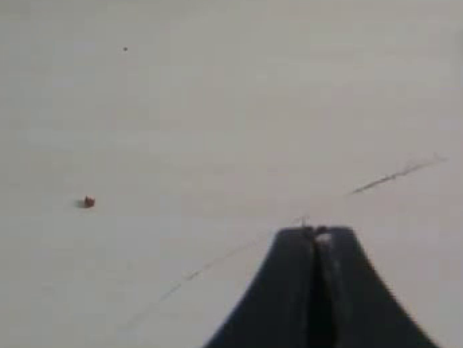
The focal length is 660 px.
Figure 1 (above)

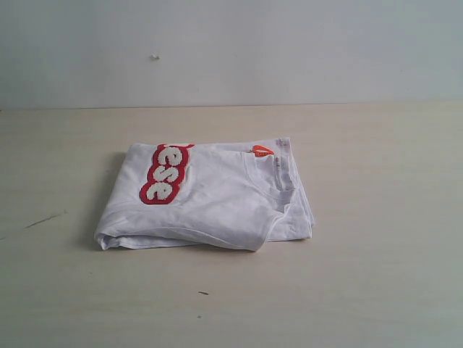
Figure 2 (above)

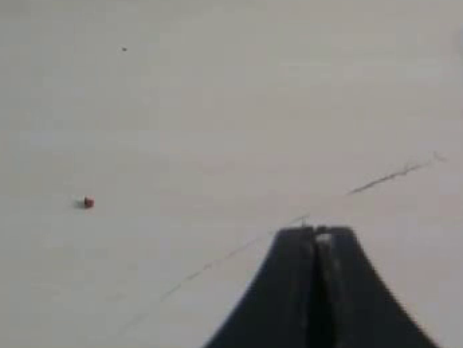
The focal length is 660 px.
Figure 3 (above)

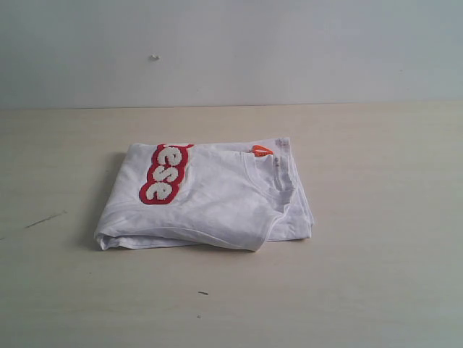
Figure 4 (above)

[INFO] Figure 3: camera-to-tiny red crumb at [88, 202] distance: 390 mm
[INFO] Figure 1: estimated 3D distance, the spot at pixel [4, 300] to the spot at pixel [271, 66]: 235 mm
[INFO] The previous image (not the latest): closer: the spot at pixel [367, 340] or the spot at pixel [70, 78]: the spot at pixel [367, 340]
